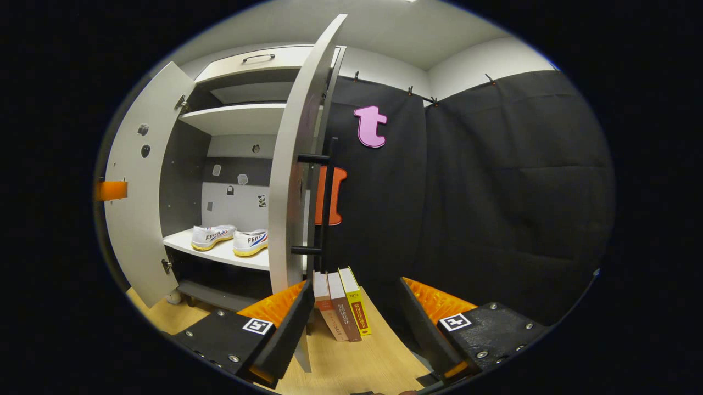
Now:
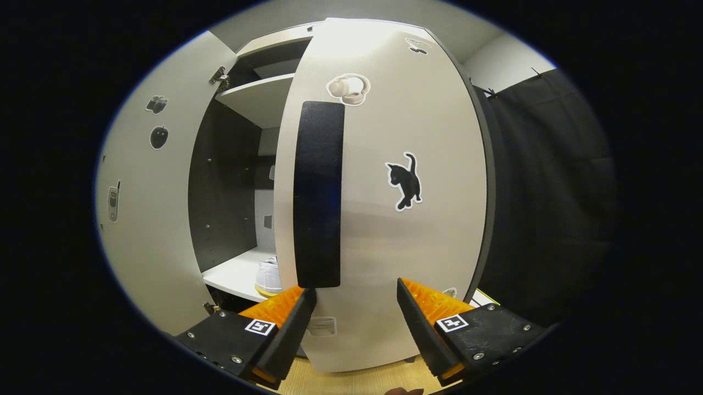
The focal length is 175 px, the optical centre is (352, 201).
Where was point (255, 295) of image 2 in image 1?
[191, 251]
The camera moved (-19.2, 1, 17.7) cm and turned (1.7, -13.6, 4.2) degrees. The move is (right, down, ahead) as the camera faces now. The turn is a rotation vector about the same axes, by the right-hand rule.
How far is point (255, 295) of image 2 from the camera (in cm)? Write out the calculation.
In image 1: (191, 251)
Lens distortion: too large to triangulate
Estimated depth: about 23.6 cm
